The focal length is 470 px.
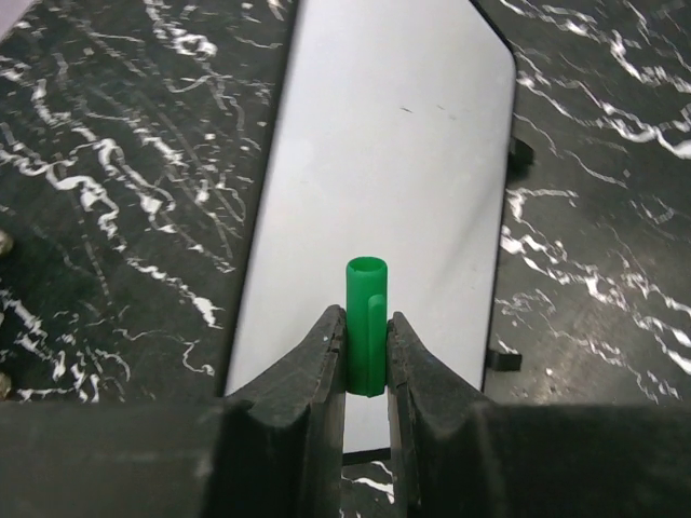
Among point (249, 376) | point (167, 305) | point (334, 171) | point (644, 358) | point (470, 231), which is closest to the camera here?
point (249, 376)

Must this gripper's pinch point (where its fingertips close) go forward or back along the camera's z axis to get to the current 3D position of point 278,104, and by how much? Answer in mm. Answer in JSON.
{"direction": "forward", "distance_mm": 49}

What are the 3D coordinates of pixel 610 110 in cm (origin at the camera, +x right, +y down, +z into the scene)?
(21.8, -12.2, 36.9)

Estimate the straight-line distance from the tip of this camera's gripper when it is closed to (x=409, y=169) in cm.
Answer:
13.4

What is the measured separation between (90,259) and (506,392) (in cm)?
36.8

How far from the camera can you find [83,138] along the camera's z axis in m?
0.45

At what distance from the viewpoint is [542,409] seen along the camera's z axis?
3.2 cm

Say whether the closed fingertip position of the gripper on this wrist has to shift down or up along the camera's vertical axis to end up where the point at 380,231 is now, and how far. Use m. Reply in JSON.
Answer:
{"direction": "up", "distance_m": 0.033}

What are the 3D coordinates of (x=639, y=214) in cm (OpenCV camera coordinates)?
(23.0, -3.5, 34.8)

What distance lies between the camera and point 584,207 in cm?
35.7

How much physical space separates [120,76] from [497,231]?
0.38 metres

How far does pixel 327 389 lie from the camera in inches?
3.27

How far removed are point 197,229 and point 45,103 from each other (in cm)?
21.2

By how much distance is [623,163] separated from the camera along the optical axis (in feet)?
1.18

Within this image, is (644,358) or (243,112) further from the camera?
(243,112)

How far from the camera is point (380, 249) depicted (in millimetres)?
242

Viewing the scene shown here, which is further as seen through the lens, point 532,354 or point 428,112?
point 532,354

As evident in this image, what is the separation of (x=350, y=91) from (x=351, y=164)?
3.6 cm

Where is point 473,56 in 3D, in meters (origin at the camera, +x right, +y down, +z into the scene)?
(0.087, -0.137, 0.311)

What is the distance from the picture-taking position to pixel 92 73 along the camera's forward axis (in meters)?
0.46

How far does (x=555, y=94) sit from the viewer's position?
380 millimetres

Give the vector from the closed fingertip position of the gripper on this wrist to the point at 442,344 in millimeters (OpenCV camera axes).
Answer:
(53, 34, 134)

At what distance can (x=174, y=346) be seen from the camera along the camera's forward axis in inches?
15.44

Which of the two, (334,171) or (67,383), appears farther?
(67,383)

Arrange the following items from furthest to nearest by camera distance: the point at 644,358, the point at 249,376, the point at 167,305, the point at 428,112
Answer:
the point at 167,305
the point at 644,358
the point at 428,112
the point at 249,376

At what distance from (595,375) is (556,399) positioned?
0.03m

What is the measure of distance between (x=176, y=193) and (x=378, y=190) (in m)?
0.25
